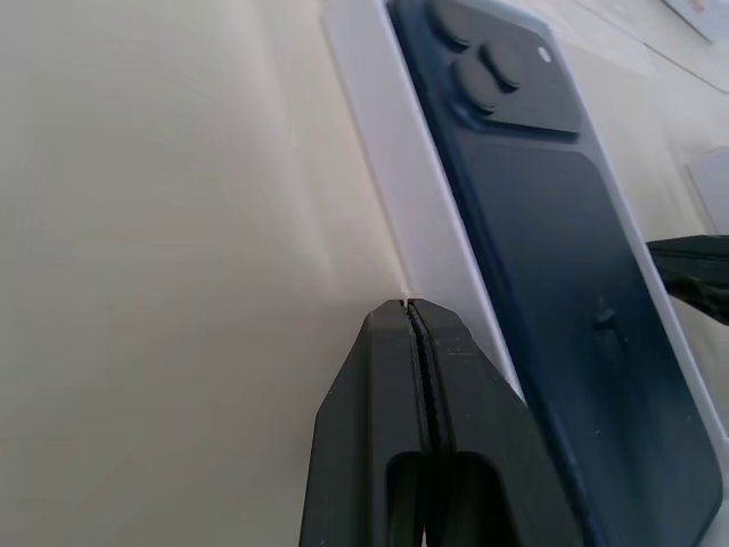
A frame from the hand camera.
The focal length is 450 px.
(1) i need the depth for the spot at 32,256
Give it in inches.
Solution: The camera is 2.9 in from the spot at 32,256.
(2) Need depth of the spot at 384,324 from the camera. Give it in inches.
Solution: About 3.2 in.
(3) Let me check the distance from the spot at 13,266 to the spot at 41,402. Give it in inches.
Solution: Around 0.9 in, point to point.
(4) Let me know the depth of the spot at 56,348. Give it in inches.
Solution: I'd estimate 2.8 in.
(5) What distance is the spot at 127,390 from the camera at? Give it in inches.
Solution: The camera is 3.0 in from the spot at 127,390.
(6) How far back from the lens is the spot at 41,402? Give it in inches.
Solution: It's about 2.7 in away.
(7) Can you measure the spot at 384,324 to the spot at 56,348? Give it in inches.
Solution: approx 2.2 in
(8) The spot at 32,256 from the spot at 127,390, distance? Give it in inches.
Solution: Around 1.1 in.
